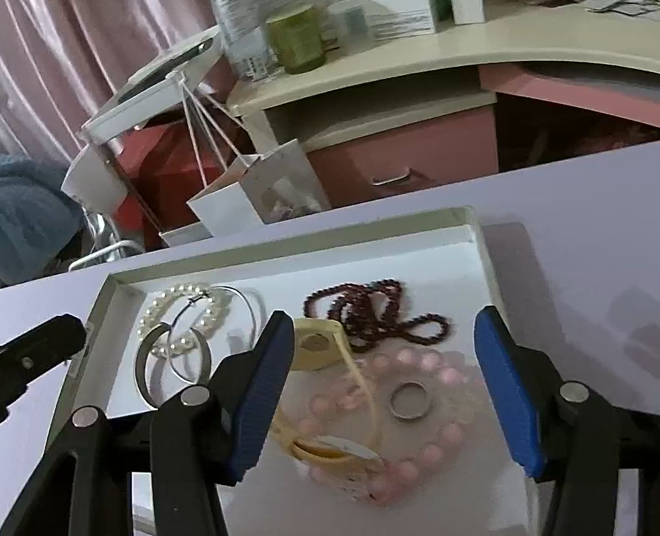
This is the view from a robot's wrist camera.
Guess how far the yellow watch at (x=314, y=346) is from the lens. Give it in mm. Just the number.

204

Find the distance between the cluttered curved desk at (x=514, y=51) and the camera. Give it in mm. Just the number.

423

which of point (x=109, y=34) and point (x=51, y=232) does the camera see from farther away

point (x=51, y=232)

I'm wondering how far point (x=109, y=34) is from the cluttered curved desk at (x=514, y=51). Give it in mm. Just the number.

901

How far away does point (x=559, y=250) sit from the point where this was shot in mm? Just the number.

209

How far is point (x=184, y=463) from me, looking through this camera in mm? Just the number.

63

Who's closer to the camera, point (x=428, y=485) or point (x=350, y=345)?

point (x=428, y=485)

